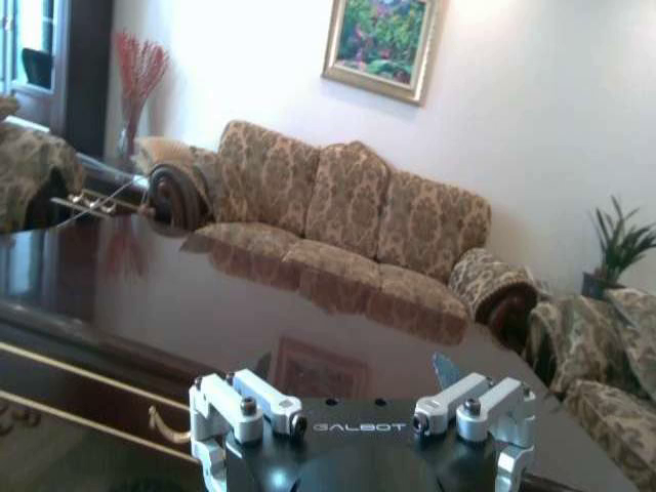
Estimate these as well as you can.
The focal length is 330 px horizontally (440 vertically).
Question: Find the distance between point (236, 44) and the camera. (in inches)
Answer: Depth: 108.1 inches.

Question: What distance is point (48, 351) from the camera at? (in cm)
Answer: Depth: 75.5 centimetres.

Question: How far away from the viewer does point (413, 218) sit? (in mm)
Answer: About 2419 millimetres from the camera.

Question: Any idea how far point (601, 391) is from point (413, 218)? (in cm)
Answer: Roughly 133.2 centimetres in a straight line.

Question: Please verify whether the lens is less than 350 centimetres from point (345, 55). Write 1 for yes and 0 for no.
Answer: 1

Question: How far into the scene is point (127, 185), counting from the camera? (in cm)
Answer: Its depth is about 208.2 centimetres.

